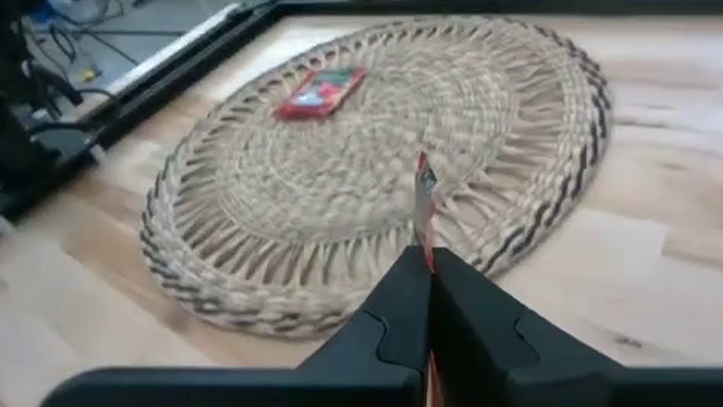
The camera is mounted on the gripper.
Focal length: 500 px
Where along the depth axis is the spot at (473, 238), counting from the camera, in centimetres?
27.3 centimetres.
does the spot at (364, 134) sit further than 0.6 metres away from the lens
No.
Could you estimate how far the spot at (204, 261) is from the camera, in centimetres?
33.2 centimetres.
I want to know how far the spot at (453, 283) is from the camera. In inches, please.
3.4 inches.
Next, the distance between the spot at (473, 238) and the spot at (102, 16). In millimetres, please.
4453 millimetres.
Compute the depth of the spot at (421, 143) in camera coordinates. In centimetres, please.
35.0 centimetres.
